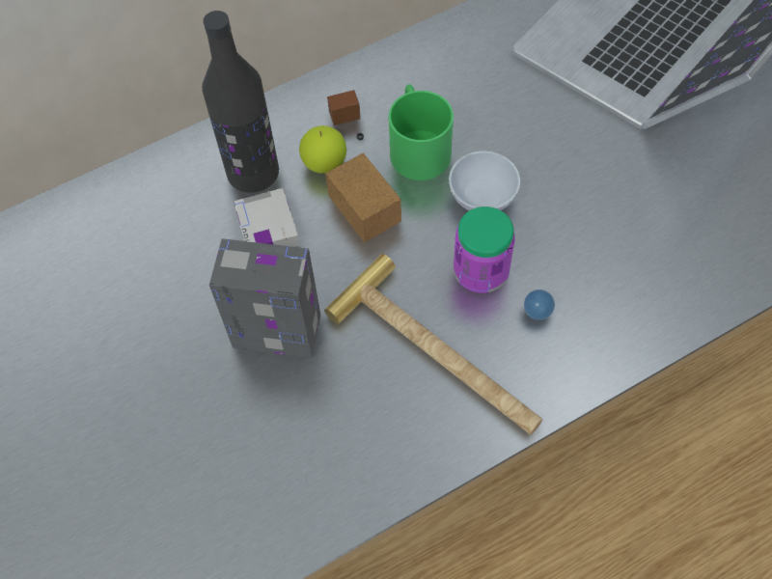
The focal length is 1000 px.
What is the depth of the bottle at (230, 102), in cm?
125.9
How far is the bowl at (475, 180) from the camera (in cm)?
138.6
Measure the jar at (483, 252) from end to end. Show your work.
Real size ≈ 11.7 cm
Opposite edges: (479, 292), (488, 206)
Size in the image = √((488 - 479)² + (292 - 206)²) = 86 px
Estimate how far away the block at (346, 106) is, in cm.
145.2
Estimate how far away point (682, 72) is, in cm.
148.0
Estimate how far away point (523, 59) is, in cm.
150.9
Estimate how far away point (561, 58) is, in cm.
149.9
